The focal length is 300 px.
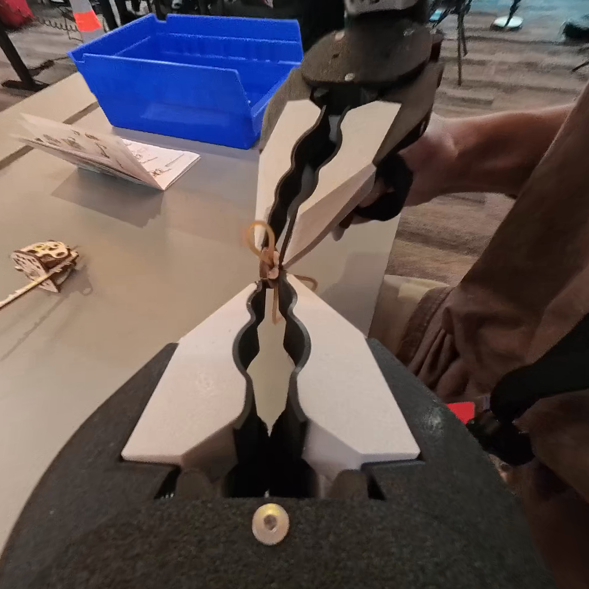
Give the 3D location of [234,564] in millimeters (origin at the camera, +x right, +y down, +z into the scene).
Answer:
(-9, 41, 42)

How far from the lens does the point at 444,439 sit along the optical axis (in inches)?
2.66

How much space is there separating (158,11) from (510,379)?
3152 millimetres

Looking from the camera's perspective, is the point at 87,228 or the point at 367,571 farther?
the point at 87,228

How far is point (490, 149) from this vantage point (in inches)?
9.99

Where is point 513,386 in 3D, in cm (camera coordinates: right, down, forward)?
(11.5, 5.0, 16.5)

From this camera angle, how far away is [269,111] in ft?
0.617

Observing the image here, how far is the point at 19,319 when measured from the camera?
277 millimetres

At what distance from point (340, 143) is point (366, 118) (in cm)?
1.9

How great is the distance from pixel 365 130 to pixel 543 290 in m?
0.167

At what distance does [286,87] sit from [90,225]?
0.303 m

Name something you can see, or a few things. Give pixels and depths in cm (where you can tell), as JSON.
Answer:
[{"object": "grey table", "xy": [110, 344], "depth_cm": 26.2}, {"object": "blue bin", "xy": [188, 83], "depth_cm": 41.4}, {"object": "open instruction booklet", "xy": [110, 153], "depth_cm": 34.8}, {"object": "partly built wooden model", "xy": [46, 262], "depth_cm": 28.2}, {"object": "tan rubber band", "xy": [258, 233]}]

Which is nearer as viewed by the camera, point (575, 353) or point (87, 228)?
point (575, 353)

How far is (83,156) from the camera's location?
33.6 centimetres

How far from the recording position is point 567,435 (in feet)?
0.500

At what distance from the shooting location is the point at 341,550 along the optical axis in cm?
4.5

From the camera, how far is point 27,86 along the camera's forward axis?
2234 mm

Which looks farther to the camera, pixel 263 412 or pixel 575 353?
pixel 263 412
